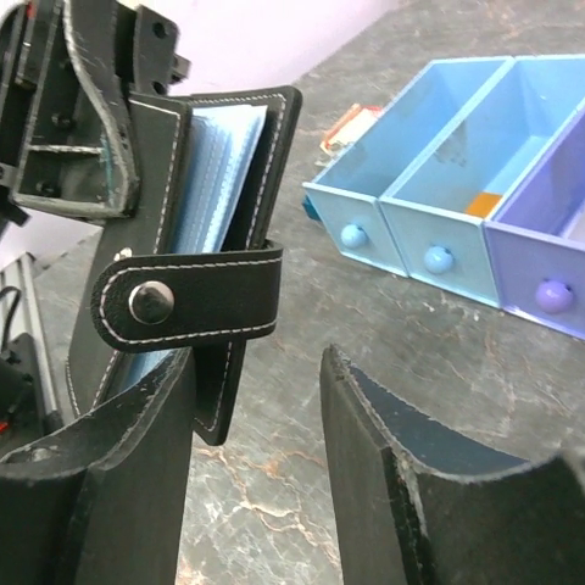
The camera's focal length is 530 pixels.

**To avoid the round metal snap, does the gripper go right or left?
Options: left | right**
right

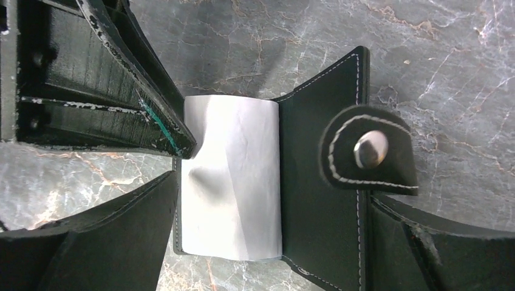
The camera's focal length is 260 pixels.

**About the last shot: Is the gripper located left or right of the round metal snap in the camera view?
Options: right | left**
left

